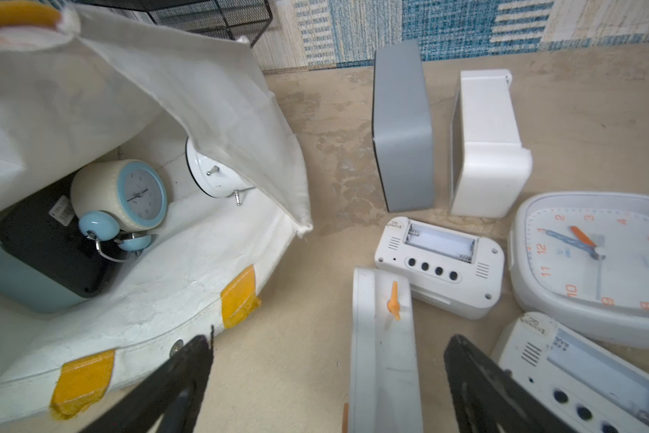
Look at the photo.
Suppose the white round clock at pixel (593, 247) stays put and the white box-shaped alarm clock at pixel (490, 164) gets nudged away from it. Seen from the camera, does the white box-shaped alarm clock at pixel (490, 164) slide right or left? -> left
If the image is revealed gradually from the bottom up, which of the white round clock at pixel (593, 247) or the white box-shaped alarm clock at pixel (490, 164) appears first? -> the white round clock
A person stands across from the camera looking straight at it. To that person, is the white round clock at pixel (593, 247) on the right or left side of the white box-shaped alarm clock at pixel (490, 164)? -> left
